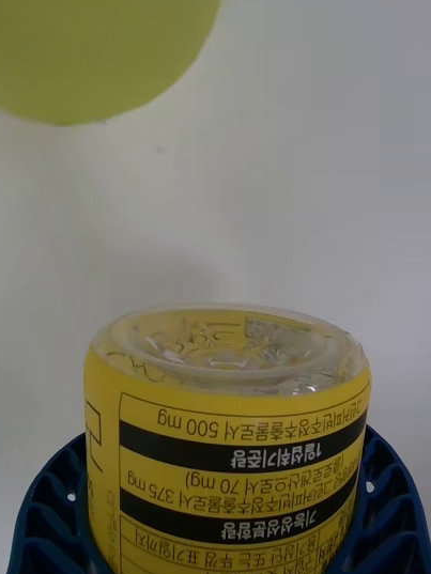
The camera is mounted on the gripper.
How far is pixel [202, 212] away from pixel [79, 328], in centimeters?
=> 8.5 cm
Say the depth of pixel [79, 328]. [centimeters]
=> 21.1 cm
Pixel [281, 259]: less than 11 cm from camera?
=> No
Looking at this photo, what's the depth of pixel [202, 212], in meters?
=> 0.211 m
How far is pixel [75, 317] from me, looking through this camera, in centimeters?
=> 21.2 cm
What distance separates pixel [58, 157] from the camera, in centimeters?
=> 21.3 cm
